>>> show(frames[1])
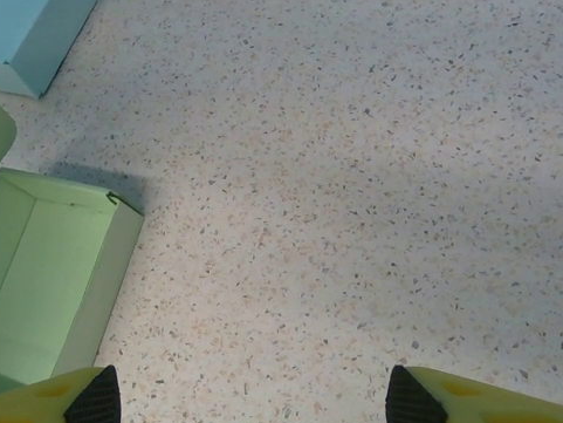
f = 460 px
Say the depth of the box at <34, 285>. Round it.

0.31 metres.

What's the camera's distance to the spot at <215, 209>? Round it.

0.30 metres.

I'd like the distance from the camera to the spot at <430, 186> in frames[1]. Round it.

0.27 metres.

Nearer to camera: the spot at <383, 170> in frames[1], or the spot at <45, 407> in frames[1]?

The spot at <45, 407> in frames[1].

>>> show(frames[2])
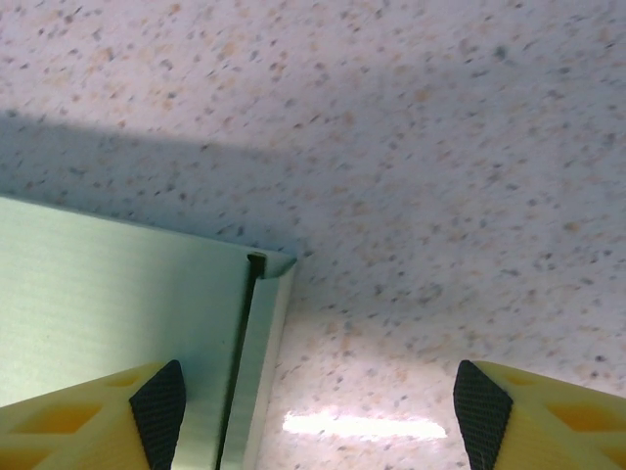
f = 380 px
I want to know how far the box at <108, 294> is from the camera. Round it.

0.12 metres.

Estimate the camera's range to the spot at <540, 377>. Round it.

0.08 metres.

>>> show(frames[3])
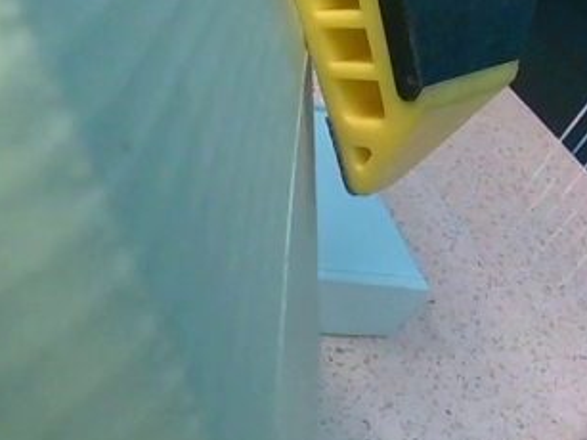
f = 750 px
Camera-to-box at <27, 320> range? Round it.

0.05 metres.

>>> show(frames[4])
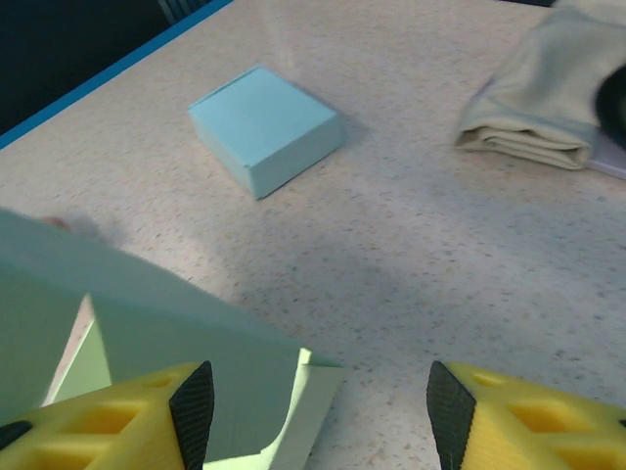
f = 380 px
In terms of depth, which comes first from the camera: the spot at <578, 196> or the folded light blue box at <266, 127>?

The spot at <578, 196>.

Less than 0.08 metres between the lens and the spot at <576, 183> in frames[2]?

No.

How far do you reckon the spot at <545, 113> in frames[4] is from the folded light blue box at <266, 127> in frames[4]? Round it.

0.25 metres.

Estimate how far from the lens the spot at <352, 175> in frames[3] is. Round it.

0.16 metres.

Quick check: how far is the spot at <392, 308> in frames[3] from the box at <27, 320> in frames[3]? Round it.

0.34 metres.

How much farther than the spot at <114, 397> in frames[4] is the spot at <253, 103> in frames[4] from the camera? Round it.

0.33 metres.

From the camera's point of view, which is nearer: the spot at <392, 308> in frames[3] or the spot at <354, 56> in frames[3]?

The spot at <354, 56> in frames[3].

